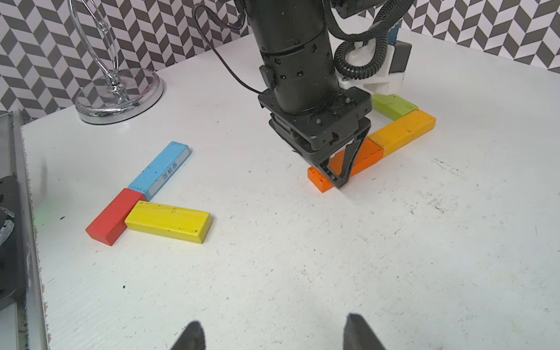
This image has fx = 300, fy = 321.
How much farther away does the spot at [37, 144] sit than the spot at [265, 221]? Give it in centimetres. Just the number.
=> 11
Quick one: depth of the spot at [400, 74]? Give it in centimetres. Just the number.
=> 28
Tell me the distance between the camera and the spot at [542, 323]. Give it in centimetres. Just the number.
=> 24
Along the viewing direction, how far away is the spot at [475, 178]? Give it in centimetres. Just the number.
=> 35
Need depth of the spot at [45, 149] from the camera. Give it in centimetres. Just the number.
=> 40
From this vantage point, how far off is the spot at [359, 90]? Give it in centimetres. Just the number.
=> 27
